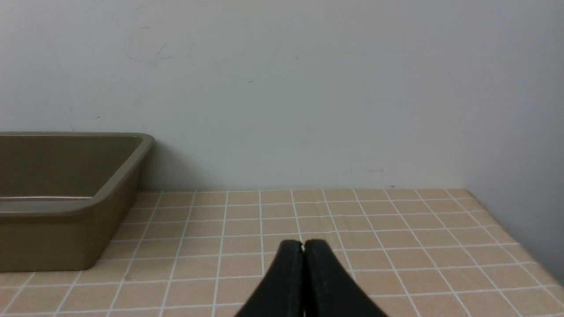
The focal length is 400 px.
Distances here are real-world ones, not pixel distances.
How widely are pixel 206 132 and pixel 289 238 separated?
0.206m

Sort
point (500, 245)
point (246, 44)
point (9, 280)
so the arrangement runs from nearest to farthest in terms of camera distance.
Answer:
point (9, 280) → point (500, 245) → point (246, 44)

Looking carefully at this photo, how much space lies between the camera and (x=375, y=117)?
0.590m

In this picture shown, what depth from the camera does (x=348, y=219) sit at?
542 mm

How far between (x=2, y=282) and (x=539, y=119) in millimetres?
720

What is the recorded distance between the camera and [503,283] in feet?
1.396

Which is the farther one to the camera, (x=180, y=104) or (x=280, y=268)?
(x=180, y=104)

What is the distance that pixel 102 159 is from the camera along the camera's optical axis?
56.9 cm

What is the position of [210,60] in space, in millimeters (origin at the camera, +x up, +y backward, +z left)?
(145, -549, 109)

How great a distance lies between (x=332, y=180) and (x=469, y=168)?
0.216m

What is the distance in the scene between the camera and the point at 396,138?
604mm

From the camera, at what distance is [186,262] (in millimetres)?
448

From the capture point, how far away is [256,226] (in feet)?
1.714

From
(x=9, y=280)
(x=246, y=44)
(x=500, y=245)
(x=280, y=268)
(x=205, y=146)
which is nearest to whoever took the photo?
(x=280, y=268)

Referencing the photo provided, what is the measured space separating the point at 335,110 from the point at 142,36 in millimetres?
283

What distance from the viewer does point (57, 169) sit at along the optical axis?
22.50 inches

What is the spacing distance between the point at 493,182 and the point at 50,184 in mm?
671

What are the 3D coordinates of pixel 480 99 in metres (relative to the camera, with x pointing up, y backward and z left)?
(0.097, -0.586, -0.277)

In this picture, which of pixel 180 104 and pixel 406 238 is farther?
pixel 180 104

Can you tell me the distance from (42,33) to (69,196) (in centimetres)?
22.7

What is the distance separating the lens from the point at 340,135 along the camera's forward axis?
59.8 cm

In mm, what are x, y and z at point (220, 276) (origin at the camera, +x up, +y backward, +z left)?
(-118, -427, 74)
